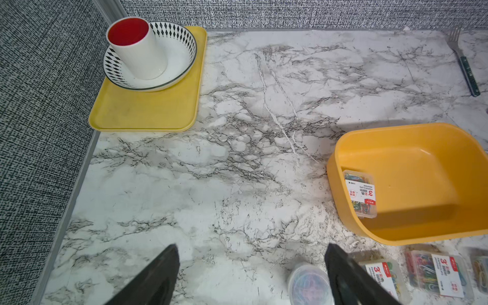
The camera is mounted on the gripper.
To centre the yellow tray at [124, 110], which direction would be productive to pan, left or right? Left.
Laying a cloth over one half of the frame, left or right, which half leaves the part of the yellow tray at [124, 110] uncovered? Right.
If you swept your gaze across the photo from one side edge to the other, which edge, left or right, should you start from to reach the red-lined white cup as early as possible? Left.
